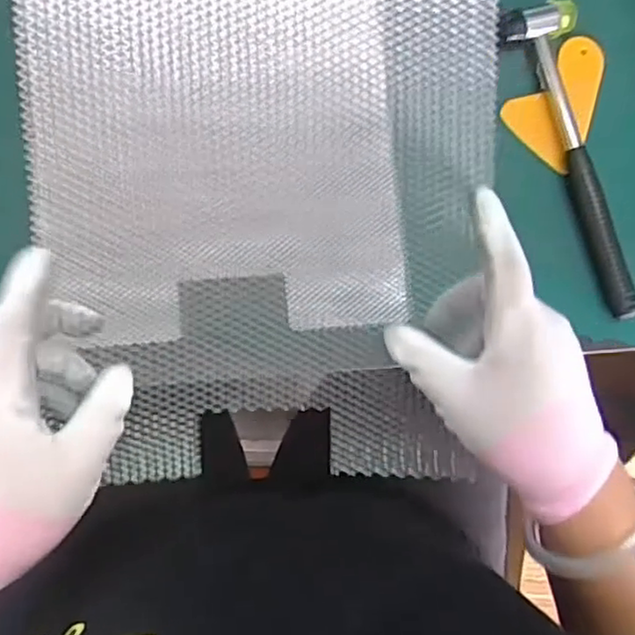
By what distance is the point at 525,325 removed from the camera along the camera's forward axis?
1.094 ft

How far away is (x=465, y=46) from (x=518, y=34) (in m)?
0.155

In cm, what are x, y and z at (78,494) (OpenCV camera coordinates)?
(-12.2, 9.1, 32.8)

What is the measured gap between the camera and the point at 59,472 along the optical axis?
0.320m

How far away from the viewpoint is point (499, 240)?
1.135ft

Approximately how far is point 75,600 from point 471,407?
0.217 meters

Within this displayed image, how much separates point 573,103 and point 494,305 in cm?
26.6

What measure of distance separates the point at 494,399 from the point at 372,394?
2.88 inches

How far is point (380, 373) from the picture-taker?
0.383 metres

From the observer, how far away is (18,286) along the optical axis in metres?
0.313

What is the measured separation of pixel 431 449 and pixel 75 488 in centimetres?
19.9

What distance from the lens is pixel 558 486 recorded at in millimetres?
337

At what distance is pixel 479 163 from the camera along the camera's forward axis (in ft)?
1.212

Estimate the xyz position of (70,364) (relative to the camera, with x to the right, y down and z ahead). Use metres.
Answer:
(-0.136, 0.027, 0.358)

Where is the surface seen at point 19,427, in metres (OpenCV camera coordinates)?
(-0.144, 0.054, 0.311)

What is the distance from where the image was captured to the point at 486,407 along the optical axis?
0.347 m

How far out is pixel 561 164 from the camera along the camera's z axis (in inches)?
19.98
